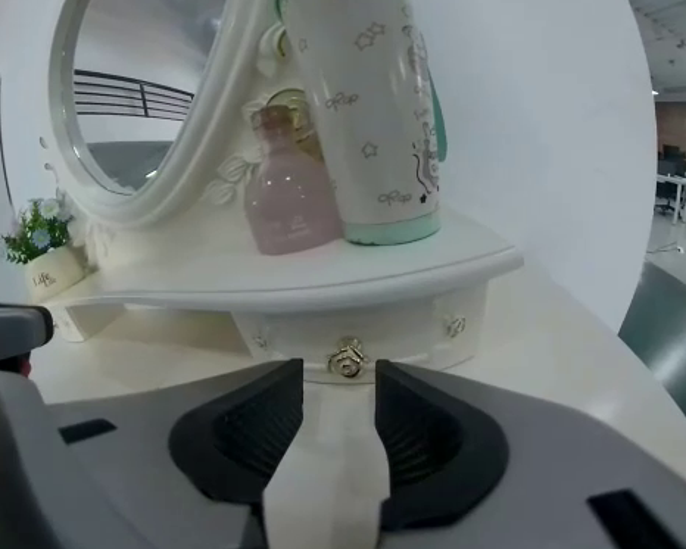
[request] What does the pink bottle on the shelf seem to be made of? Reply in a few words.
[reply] Translucent glass or plastic
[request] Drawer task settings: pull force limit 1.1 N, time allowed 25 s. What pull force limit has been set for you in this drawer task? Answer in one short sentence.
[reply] The pull force limit is 1.1 N.
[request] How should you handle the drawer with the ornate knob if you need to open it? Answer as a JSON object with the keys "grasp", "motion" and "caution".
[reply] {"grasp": "close the fingers around the central knob", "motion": "pull slowly straight outward", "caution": "avoid jolting the items standing on the shelf above"}
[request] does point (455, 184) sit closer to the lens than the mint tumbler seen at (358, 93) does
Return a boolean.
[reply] false
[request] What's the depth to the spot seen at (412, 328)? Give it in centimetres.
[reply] The range from the camera to the spot seen at (412, 328) is 12.1 centimetres.
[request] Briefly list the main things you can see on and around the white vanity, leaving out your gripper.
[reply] Oval mirror, potted flowers, pink bottle, patterned tumbler, drawer with ornate knob
